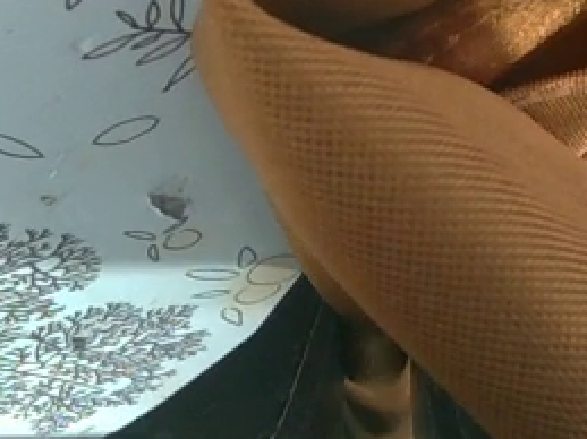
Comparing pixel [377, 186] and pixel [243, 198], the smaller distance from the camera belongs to pixel [377, 186].
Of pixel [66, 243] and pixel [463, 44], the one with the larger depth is pixel [66, 243].
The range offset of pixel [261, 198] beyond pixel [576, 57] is 21 millimeters.
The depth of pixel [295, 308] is 121 millimeters.
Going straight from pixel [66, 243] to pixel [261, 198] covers 27 millimeters.
